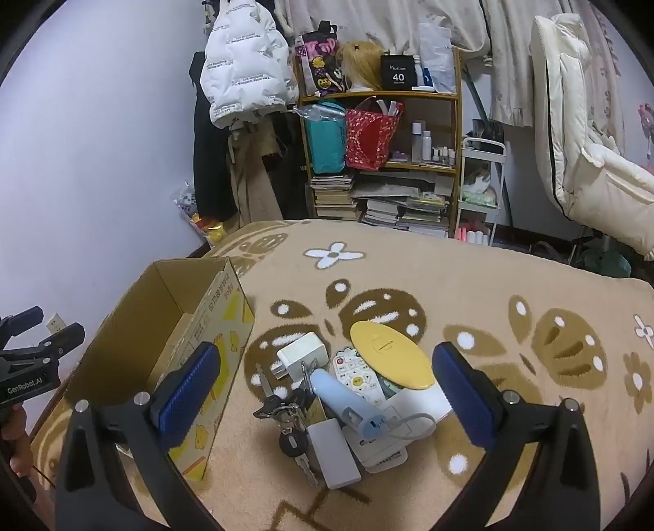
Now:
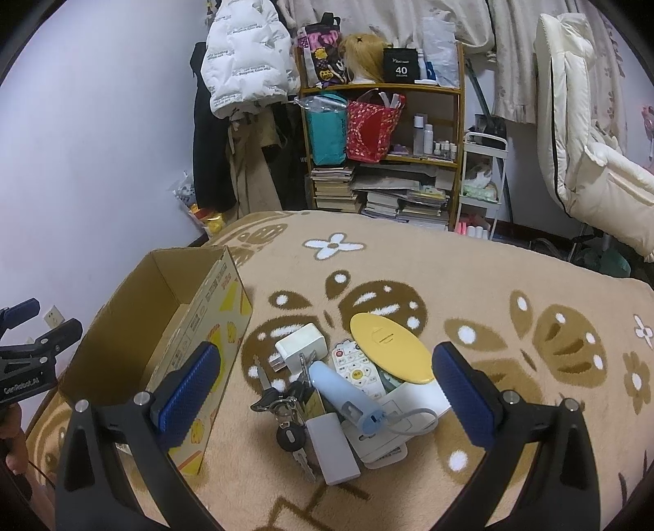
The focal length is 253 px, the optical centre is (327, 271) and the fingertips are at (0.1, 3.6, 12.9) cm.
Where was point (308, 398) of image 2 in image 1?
[310, 404]
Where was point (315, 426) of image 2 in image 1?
[316, 432]
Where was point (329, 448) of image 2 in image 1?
[330, 453]
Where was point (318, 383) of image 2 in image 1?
[319, 390]
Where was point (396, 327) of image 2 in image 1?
[396, 335]
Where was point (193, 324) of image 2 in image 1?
[197, 333]
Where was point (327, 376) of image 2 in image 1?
[328, 383]
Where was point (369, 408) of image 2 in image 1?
[369, 414]
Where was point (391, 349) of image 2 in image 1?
[391, 356]
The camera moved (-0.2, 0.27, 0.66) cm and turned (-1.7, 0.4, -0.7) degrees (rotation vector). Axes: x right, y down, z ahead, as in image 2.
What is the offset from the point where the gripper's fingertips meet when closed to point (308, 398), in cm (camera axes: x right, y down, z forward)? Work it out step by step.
Match in image 1: (310, 404)
Lens distortion: too large to triangulate
Depth: about 22.8 cm
Right of the camera: about -1.8 cm
Down from the camera: about 12.6 cm
From the fingertips = (right, down, depth) - fingertips = (-1.8, 12.6, 22.8) - (0.1, 3.6, 12.9) = (-1.9, 9.0, 9.9) cm
Between the fingers? no
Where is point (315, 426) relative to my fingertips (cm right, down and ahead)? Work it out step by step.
Match in image 1: (316, 432)
Lens distortion: too large to triangulate
Depth: about 18.5 cm
Right of the camera: about -1.0 cm
Down from the camera: about 13.2 cm
From the fingertips = (right, down, depth) - fingertips = (-1.0, 13.2, 18.5) - (0.1, 3.6, 12.9) = (-1.1, 9.6, 5.6) cm
Between the fingers? no
